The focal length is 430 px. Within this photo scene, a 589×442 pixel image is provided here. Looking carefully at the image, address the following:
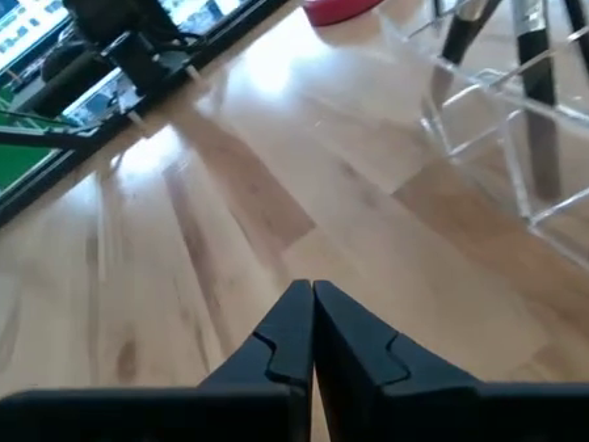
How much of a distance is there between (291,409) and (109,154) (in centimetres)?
61.3

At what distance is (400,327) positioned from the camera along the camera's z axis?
19.6 centimetres

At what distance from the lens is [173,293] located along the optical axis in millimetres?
298

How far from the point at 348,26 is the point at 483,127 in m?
0.25

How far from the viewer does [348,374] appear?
0.07m

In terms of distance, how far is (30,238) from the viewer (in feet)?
1.71

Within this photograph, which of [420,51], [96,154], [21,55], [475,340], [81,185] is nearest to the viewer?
[475,340]

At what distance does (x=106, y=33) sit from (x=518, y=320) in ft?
1.86

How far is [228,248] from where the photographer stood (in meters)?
0.30

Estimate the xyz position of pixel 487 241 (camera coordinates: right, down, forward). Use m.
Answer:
(0.090, 0.010, 0.203)

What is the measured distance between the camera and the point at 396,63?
35.3 centimetres

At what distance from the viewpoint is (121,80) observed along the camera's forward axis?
65.1 centimetres

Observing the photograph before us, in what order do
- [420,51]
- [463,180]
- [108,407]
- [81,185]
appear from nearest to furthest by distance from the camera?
[108,407], [463,180], [420,51], [81,185]

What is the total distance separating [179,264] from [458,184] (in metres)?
0.20

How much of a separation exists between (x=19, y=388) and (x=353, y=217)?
0.28 m

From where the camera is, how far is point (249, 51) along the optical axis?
559 mm

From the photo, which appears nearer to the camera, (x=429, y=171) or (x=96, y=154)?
(x=429, y=171)

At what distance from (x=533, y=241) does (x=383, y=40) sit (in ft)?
0.88

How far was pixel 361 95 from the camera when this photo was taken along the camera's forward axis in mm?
349

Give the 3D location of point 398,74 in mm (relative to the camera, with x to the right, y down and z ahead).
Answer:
(82, -116, 341)

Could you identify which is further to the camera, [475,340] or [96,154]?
[96,154]

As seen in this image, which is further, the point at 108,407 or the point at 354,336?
the point at 354,336

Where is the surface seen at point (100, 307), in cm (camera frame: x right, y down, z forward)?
(-15.6, 6.9, 33.3)
